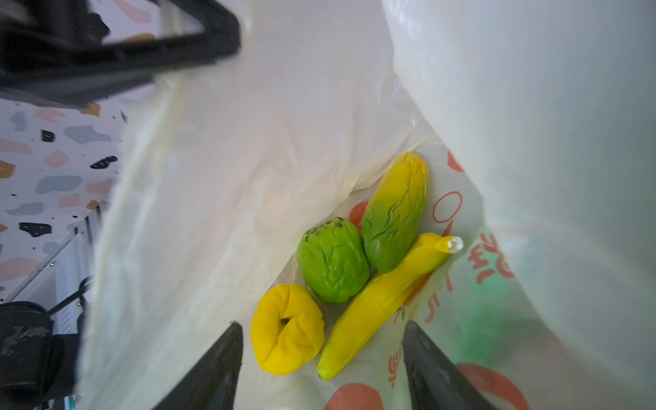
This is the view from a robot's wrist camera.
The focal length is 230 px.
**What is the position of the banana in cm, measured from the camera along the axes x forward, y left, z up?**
(20.1, -5.3, -8.4)

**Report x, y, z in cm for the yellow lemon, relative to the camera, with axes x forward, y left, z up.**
(19.3, 3.0, -10.1)

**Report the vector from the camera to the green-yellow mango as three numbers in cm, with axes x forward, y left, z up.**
(19.7, -6.1, -0.9)

